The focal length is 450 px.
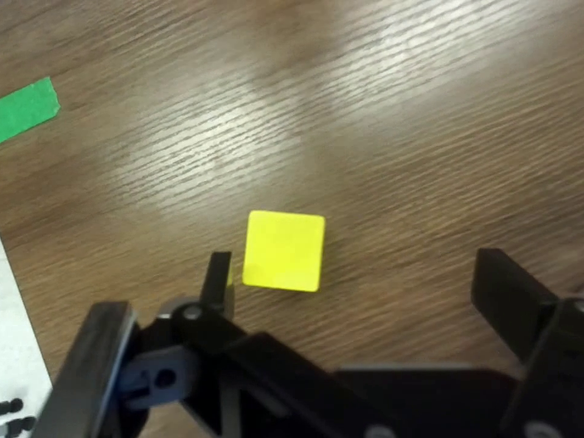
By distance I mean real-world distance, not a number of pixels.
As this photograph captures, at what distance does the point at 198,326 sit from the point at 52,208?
181 millimetres

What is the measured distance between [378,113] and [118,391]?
7.58 inches

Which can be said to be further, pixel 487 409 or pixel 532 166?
pixel 532 166

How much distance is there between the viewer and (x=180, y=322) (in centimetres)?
11.0

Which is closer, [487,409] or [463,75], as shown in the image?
[487,409]

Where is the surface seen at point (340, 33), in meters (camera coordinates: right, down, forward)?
(0.026, -0.101, 0.244)

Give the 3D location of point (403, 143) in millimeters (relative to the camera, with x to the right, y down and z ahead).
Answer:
(59, -40, 240)

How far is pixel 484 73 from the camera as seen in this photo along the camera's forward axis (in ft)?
0.781

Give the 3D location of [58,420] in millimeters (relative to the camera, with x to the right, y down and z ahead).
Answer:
(-42, 36, 79)

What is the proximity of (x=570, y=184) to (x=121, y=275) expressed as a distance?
24.2 centimetres

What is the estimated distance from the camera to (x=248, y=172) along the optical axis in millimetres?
241

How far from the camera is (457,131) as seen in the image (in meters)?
0.238

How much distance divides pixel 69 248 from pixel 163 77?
10.9cm

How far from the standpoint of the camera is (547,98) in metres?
0.237

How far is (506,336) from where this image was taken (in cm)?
14.2

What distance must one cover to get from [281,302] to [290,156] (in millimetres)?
79

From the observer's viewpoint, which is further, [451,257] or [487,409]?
[451,257]

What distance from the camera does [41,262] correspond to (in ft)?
0.808

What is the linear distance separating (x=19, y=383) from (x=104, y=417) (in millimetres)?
1162

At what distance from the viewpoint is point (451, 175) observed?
0.237 metres

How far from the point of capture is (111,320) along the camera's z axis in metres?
0.107
